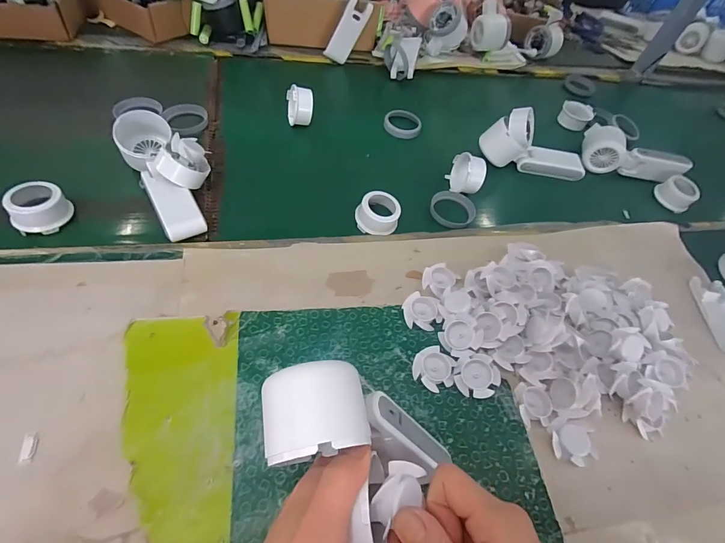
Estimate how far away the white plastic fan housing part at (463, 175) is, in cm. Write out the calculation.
Edges: (465, 151), (465, 193)
Real size ≈ 5.7 cm
Size in pixels = 193 − 151 = 42 px
Focal length ≈ 380 px
Distance from the camera = focal length × real size / size in pixels = 380 × 5.7 / 42 = 51.6 cm
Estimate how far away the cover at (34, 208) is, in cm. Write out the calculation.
Edges: (3, 208), (74, 208)
Real size ≈ 7.4 cm
Size in pixels = 74 − 3 = 71 px
Distance from the camera = focal length × real size / size in pixels = 380 × 7.4 / 71 = 39.6 cm
